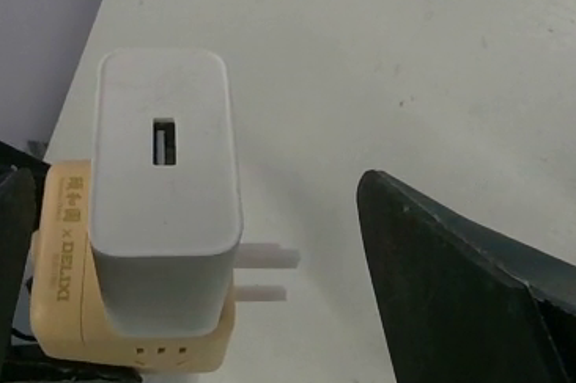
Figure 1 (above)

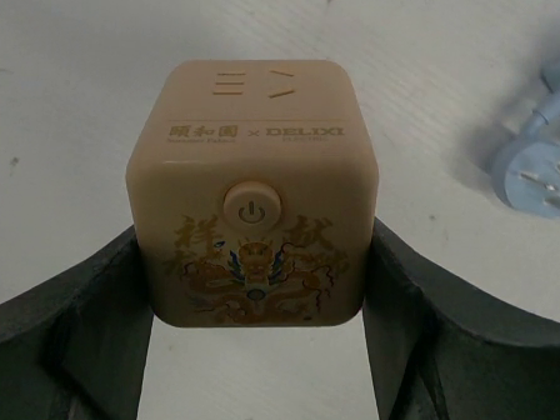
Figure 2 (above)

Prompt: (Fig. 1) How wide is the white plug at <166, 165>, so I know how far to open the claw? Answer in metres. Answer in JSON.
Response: {"result_m": 0.030}

